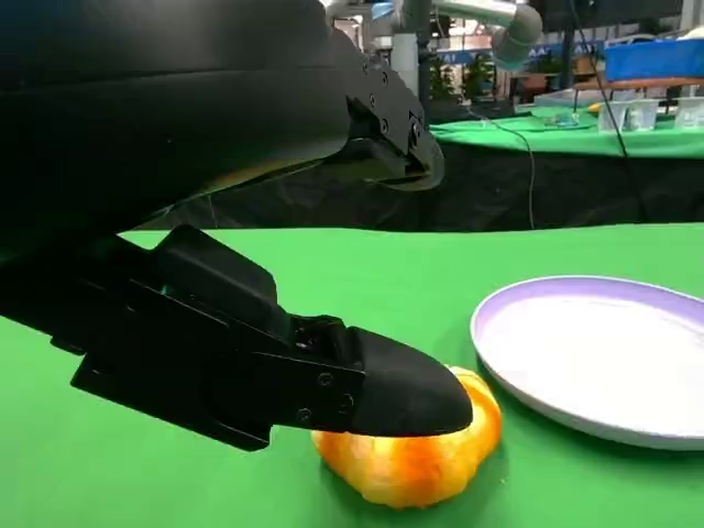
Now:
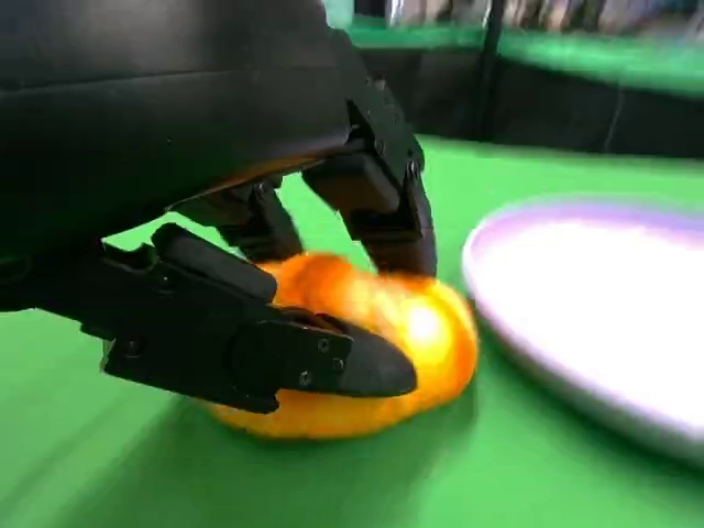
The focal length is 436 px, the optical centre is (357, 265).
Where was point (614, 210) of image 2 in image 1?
[561, 282]
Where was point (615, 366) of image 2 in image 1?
[591, 400]
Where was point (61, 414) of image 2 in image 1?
[256, 509]
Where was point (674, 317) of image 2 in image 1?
[618, 356]
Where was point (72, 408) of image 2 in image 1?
[261, 503]
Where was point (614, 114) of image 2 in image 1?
[533, 177]
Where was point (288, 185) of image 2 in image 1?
[306, 292]
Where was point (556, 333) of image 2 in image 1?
[549, 384]
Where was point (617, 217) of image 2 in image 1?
[565, 287]
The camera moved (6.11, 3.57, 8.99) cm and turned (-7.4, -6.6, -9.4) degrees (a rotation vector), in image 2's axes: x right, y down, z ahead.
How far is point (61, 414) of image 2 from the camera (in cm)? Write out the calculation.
Same point in image 1: (256, 509)
Lens distortion: small
Corrected for the turn = (256, 509) rotated by (7.4, 6.6, 9.4) degrees = (281, 421)
Disparity in x = 281 - 61 = 220 px
Pixels from centre = 281 - 357 = -76 px
Depth = (focal length · move right - pixels from centre · move ahead) / disparity = (436 · 6.11 - (-76) · 8.99) / 220 = (2663.96 - (-683.24)) / 220 = 3347.2 / 220 = 15.2 cm
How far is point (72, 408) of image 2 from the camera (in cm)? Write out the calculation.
Same point in image 1: (261, 503)
Lens distortion: small
Corrected for the turn = (261, 503) rotated by (7.4, 6.6, 9.4) degrees = (286, 417)
Disparity in x = 286 - 72 = 214 px
Pixels from centre = 286 - 357 = -71 px
Depth = (focal length · move right - pixels from centre · move ahead) / disparity = (436 · 6.11 - (-71) · 8.99) / 214 = (2663.96 - (-638.29)) / 214 = 3302.25 / 214 = 15.4 cm
